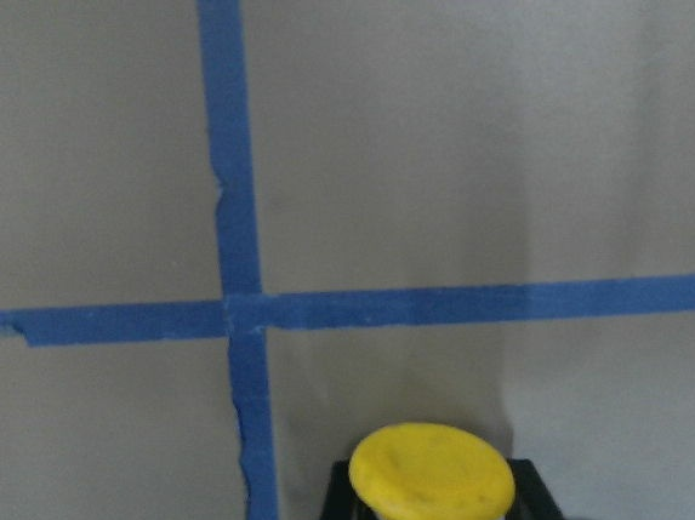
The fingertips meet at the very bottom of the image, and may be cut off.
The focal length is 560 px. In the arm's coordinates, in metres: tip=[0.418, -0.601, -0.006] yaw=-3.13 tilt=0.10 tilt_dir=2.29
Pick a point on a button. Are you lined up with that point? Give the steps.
Button: pixel (432, 479)
Where the gripper would land: (432, 495)
Error right in the picture ≈ -0.004 m
Error up in the picture ≈ 0.019 m
Picture right, in the arm's axes = (cos(yaw), sin(yaw)) = (cos(-3.13), sin(-3.13)) = (-1.000, -0.012)
Picture up, in the arm's axes = (-sin(yaw), cos(yaw)) = (0.012, -1.000)
Move = error right × picture right + error up × picture up = -0.004 × (-1.000, -0.012) + 0.019 × (0.012, -1.000) = (0.004, -0.019) m
Goal = tip + move = (0.418, -0.601) + (0.004, -0.019) = (0.422, -0.620) m
Length of the move = √(0.004² + (-0.019)²) = 0.019 m
Lined up (within 0.02 m)? 0.019 < 0.02, so yes
